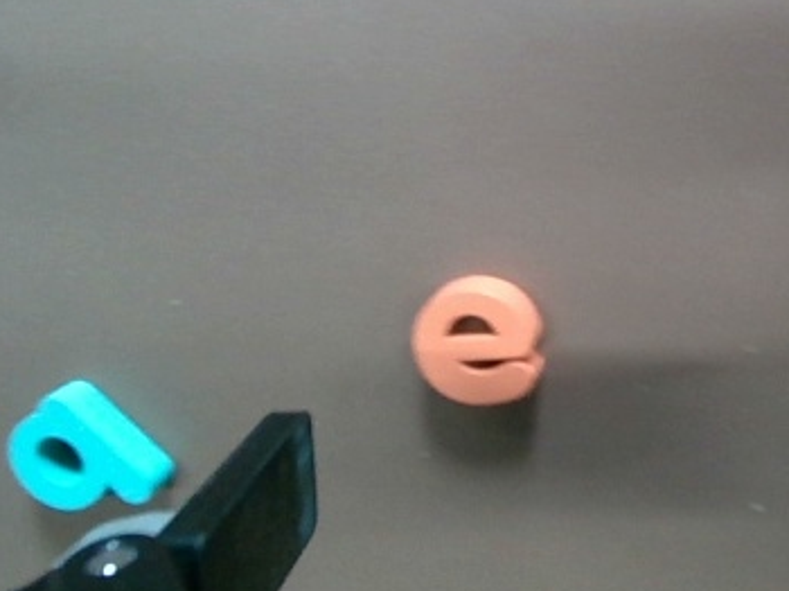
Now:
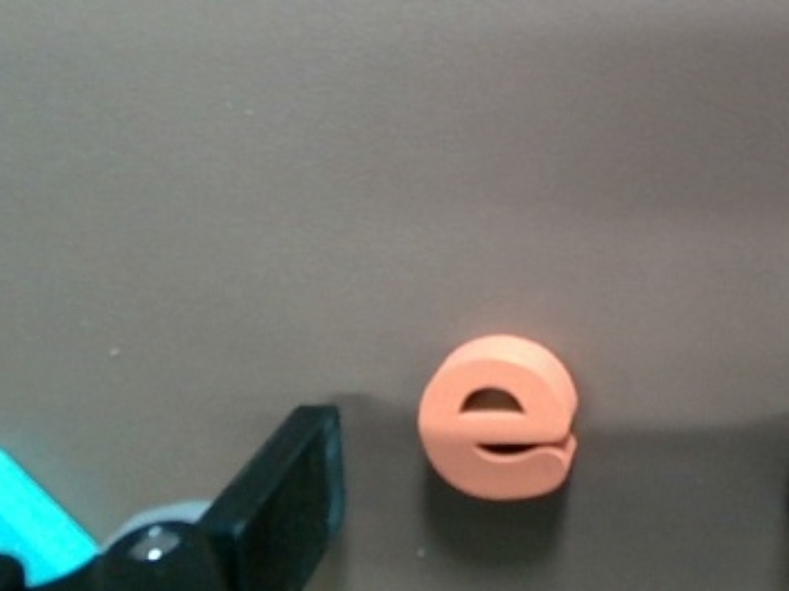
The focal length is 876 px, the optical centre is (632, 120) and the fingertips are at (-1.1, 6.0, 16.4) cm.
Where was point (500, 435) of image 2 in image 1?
[477, 353]
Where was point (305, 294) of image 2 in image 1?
[322, 247]
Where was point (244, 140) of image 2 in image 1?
[268, 129]
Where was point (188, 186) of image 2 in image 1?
[225, 167]
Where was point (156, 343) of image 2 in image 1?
[207, 293]
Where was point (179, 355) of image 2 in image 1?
[226, 301]
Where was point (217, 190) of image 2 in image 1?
[248, 170]
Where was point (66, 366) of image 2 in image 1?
[138, 315]
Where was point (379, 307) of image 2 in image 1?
[381, 256]
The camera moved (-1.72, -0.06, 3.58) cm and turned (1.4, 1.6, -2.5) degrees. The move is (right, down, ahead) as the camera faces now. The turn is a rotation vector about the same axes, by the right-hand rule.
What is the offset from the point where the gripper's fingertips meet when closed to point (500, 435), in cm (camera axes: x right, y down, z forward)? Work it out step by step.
In image 1: (477, 353)
Lens distortion: small
With the camera's turn undone = (477, 353) rotated by (-1.4, -1.6, 2.5) degrees = (440, 370)
Parallax in y = 370 - 435 = -65 px
Pixels from centre = 370 - 120 = 250 px
Depth = (focal length * move down - pixels from centre * move ahead) / parallax = (876 * (-0.06) - 250 * 3.58) / (-65) = (-52.56 - 895) / (-65) = -947.56 / (-65) = 14.6 cm
Right of the camera = (x - centre x) * depth / focal length = (500 - 632) * 14.6 / 876 = -2.2 cm
Down from the camera = (y - centre y) * depth / focal length = (435 - 120) * 14.6 / 876 = 5.2 cm
Offset = (right, down, depth) - fingertips = (-2.2, 5.2, 14.6) - (-1.1, 6.0, 16.4) = (-1.1, -0.8, -1.8) cm
Is that point where the fingertips would close? yes
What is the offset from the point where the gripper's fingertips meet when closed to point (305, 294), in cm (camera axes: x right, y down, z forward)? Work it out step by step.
In image 1: (322, 247)
Lens distortion: small
With the camera's turn undone = (322, 247) rotated by (-1.4, -1.6, 2.5) degrees = (287, 256)
Parallax in y = 256 - 294 = -38 px
Pixels from centre = 256 - 120 = 136 px
Depth = (focal length * move down - pixels from centre * move ahead) / parallax = (876 * (-0.06) - 136 * 3.58) / (-38) = (-52.56 - 486.88) / (-38) = -539.44 / (-38) = 14.2 cm
Right of the camera = (x - centre x) * depth / focal length = (305 - 632) * 14.2 / 876 = -5.3 cm
Down from the camera = (y - centre y) * depth / focal length = (294 - 120) * 14.2 / 876 = 2.8 cm
Offset = (right, down, depth) - fingertips = (-5.3, 2.8, 14.2) - (-1.1, 6.0, 16.4) = (-4.2, -3.2, -2.2) cm
Is that point where the fingertips would close? no
